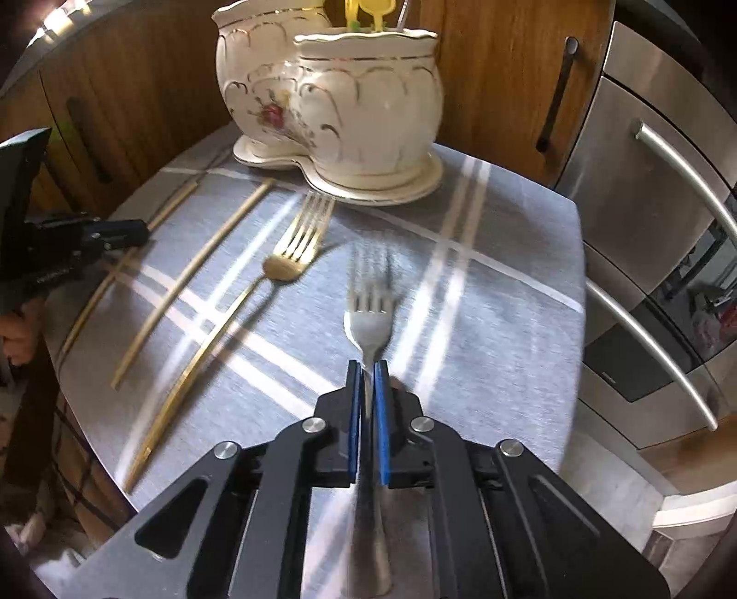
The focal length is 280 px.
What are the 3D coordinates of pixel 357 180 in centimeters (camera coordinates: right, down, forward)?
(-0.5, -7.3, 16.0)

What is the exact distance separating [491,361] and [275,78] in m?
0.205

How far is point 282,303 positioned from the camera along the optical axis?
150 millimetres

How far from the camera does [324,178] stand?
0.169 meters

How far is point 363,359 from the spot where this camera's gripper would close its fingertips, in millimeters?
10

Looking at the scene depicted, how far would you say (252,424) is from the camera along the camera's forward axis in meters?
0.116

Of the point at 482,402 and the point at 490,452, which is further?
the point at 482,402

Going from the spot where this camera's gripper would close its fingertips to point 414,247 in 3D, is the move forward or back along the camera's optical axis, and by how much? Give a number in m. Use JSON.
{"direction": "forward", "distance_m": 0.040}

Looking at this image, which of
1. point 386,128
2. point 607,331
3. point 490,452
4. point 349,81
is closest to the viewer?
point 490,452

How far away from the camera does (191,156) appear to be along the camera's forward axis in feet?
0.823

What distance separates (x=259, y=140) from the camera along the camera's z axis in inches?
7.11

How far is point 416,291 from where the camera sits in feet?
0.501

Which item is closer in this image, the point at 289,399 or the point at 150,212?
the point at 289,399

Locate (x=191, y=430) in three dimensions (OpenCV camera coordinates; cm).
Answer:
(-8.7, 6.4, 11.1)

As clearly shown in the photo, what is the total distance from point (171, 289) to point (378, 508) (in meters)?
0.174

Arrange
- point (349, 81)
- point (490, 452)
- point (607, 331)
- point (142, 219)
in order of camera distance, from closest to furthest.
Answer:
1. point (490, 452)
2. point (349, 81)
3. point (142, 219)
4. point (607, 331)

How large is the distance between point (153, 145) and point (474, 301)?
1.528 ft

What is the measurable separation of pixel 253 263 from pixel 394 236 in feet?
0.295

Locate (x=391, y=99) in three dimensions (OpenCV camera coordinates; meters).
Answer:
(0.013, -0.098, 0.112)

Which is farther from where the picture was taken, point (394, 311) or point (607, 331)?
point (607, 331)

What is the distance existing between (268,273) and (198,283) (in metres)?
0.049

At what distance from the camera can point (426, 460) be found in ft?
0.225

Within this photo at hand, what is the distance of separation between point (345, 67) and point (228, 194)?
0.148 metres

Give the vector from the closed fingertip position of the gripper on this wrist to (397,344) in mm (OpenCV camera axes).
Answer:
(15, -16, 8)

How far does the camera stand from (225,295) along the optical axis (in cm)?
15.3

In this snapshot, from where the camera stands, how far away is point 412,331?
141 millimetres

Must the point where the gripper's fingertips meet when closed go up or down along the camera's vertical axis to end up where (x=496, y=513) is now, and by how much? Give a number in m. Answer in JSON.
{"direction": "down", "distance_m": 0.018}
